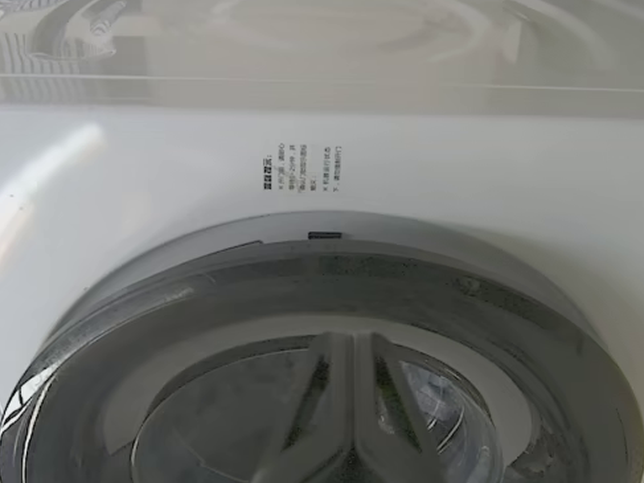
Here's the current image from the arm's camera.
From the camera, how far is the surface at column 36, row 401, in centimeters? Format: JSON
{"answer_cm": 40}

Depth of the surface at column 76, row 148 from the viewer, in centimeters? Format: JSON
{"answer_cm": 36}

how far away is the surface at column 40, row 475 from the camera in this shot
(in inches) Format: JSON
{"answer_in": 17}

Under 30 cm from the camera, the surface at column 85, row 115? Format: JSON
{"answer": false}

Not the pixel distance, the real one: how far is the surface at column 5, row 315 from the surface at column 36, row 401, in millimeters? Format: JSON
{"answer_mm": 64}

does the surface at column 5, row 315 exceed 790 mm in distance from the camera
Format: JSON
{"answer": false}

